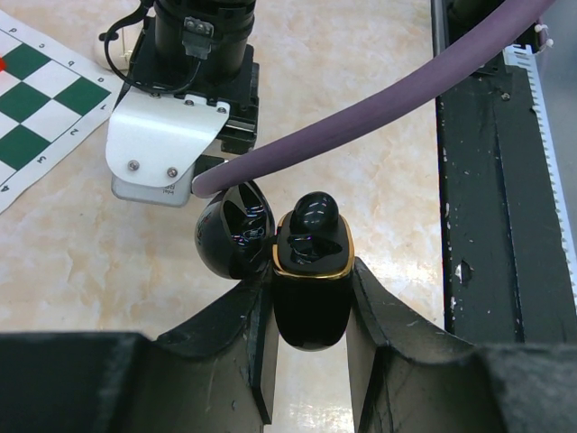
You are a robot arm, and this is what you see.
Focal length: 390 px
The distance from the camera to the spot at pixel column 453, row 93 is 43.5cm.
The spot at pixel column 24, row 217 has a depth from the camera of 33.0cm.
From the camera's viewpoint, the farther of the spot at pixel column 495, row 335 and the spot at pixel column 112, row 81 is the spot at pixel column 112, row 81.
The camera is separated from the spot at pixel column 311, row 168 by 37.7cm.
